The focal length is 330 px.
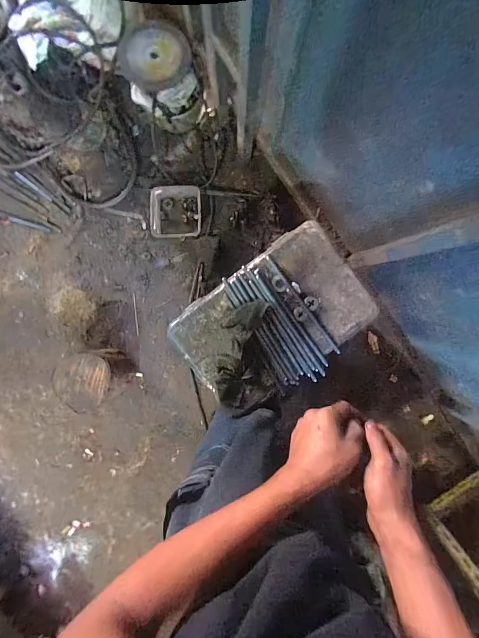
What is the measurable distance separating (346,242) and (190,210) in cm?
56.6

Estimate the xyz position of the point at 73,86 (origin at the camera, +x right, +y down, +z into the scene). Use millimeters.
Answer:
(-527, -739, 1052)

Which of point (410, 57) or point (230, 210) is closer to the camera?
point (410, 57)

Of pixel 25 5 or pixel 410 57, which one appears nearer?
pixel 410 57

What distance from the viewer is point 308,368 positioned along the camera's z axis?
0.864m

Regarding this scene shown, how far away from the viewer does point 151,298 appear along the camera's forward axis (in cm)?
124.9

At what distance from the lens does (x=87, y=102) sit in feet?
3.526

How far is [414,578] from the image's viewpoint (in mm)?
337

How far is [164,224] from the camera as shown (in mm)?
1205

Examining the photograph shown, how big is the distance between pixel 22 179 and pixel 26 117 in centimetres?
21.4

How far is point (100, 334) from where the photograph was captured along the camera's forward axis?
4.081 ft

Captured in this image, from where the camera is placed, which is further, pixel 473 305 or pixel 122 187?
pixel 122 187

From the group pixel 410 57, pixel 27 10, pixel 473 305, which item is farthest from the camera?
pixel 27 10

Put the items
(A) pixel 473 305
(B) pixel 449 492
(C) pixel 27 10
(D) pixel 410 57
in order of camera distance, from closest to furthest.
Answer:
(D) pixel 410 57, (A) pixel 473 305, (C) pixel 27 10, (B) pixel 449 492

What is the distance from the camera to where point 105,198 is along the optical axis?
3.935 ft

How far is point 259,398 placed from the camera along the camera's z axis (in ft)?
2.848

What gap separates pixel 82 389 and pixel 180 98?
97.7cm

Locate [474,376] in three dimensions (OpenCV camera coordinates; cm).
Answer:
(63.9, 15.6, 89.9)

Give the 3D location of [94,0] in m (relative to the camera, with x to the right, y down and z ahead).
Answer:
(-0.418, -0.921, 0.956)

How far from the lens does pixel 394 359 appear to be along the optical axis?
1285 millimetres

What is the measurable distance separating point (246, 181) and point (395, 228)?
2.063 feet

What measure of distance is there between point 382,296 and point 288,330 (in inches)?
16.76

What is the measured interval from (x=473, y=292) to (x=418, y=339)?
43.5 centimetres
